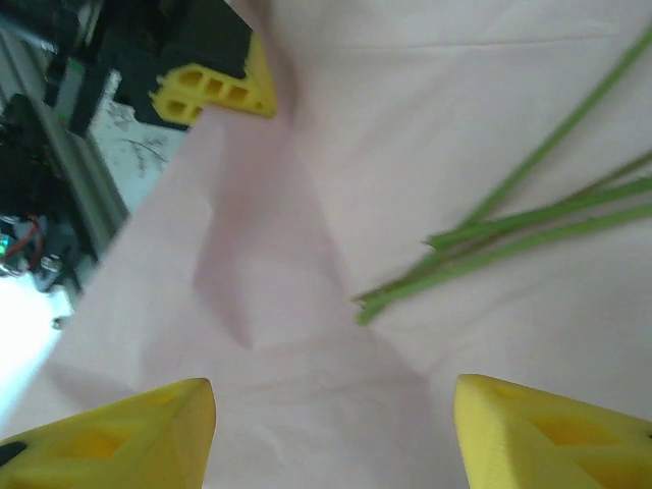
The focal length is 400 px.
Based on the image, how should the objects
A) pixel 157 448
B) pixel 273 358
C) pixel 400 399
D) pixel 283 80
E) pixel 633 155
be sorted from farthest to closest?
pixel 283 80
pixel 273 358
pixel 400 399
pixel 633 155
pixel 157 448

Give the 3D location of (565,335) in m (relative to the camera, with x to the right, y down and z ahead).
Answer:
(0.103, 0.040, 0.172)

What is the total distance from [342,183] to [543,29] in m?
0.123

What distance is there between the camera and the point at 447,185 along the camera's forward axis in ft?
0.657

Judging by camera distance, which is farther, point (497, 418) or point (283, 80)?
point (283, 80)

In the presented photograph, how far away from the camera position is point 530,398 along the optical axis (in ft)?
0.249

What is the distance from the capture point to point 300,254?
234mm

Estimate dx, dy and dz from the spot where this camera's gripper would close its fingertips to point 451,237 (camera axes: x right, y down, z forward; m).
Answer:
(0.059, -0.039, 0.101)

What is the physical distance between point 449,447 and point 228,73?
8.06 inches

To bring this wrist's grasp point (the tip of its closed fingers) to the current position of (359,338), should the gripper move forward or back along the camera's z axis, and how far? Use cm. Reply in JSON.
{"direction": "forward", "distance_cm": 12.1}

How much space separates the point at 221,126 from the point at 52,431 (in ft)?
0.560

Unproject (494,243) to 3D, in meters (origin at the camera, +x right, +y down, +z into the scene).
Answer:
(0.079, 0.000, 0.188)

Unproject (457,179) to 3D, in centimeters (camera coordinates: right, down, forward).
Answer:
(6.4, -3.2, 19.8)

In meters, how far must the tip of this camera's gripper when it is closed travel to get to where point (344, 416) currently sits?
0.132

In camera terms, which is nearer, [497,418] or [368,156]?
[497,418]

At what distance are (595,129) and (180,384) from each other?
0.629 ft

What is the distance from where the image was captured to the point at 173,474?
71 millimetres

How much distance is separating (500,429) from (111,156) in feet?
1.133

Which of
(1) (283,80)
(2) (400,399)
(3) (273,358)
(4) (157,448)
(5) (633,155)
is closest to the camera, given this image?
(4) (157,448)

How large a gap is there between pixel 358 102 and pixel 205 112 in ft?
0.278

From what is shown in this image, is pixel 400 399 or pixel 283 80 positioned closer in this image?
pixel 400 399

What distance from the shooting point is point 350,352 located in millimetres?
215

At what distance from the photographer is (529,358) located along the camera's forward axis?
17.7 centimetres

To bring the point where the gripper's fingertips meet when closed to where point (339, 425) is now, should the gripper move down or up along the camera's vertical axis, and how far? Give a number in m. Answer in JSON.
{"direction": "down", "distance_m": 0.061}

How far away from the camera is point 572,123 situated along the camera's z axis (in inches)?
7.00

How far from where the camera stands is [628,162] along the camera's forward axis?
16.7cm

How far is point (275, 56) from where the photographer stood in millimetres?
257
